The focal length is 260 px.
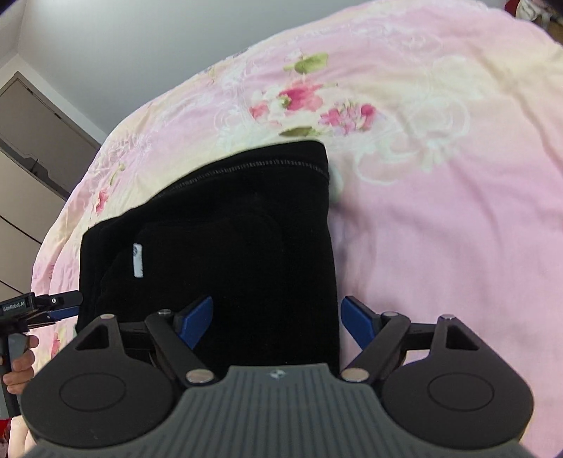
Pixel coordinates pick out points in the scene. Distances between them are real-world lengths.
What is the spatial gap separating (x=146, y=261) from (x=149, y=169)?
1.048ft

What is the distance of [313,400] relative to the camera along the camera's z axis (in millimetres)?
48

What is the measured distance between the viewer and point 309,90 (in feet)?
1.019

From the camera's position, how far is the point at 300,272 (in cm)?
17.4

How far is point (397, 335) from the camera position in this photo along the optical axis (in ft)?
0.250

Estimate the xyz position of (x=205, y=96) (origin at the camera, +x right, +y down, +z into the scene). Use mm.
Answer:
(-167, -302, 492)

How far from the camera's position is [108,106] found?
6.559 ft

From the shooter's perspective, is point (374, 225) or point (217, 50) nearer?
point (374, 225)

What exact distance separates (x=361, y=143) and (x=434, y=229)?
4.36 inches

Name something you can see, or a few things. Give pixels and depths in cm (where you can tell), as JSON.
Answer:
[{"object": "pants", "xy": [229, 229], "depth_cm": 19.6}, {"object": "wardrobe", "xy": [35, 141]}, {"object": "bedsheet", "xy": [440, 229], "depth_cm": 16.5}]

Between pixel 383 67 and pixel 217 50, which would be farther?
pixel 217 50

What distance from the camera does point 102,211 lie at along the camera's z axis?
0.536 m

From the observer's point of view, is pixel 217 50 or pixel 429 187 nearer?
pixel 429 187

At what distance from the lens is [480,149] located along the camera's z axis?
0.548 feet

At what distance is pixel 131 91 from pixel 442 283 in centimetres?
258.9

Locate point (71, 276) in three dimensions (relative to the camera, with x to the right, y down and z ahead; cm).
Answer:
(-52.7, 9.9, 49.4)

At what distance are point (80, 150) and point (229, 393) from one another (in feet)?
10.545

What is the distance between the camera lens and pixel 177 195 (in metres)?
0.226
